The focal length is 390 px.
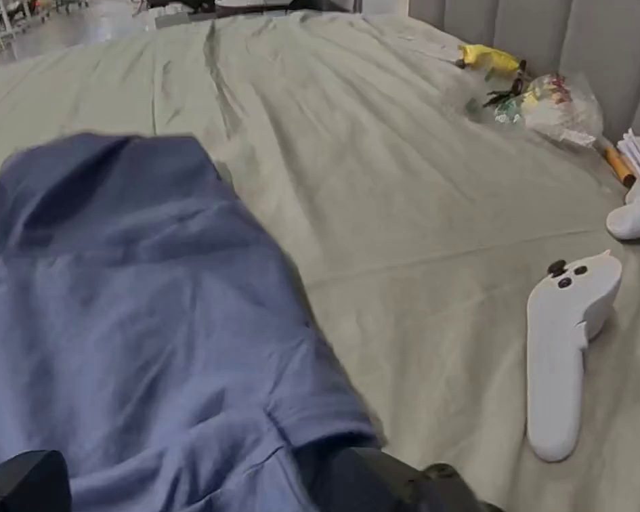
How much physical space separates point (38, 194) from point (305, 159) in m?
0.20

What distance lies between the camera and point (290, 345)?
7.09 inches

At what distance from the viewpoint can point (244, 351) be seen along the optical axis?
178 mm

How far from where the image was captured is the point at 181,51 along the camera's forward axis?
53.4 centimetres

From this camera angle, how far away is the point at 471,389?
0.598 ft

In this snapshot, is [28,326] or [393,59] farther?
[393,59]

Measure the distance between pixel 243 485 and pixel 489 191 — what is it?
286 mm

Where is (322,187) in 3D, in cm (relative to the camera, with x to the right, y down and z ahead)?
(0.3, -5.0, 28.3)

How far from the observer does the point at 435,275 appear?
234 millimetres

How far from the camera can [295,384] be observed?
163mm

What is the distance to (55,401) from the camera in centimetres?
14.2

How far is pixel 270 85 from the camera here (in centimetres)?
42.2

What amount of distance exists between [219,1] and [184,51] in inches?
89.38

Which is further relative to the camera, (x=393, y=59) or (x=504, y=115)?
(x=393, y=59)

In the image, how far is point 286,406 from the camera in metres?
0.15

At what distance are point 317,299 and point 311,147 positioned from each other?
0.16 metres

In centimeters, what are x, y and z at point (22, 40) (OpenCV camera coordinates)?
(-323.9, -271.1, 311.5)

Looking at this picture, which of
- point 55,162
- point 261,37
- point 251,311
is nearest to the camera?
point 251,311

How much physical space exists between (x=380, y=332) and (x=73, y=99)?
458mm

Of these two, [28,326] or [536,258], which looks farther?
[536,258]

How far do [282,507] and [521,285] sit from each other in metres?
0.20

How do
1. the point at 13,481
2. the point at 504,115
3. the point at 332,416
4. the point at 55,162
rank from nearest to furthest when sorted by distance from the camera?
the point at 13,481 → the point at 332,416 → the point at 55,162 → the point at 504,115

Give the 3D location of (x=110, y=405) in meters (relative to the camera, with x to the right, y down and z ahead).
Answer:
(-0.093, 0.069, 0.148)
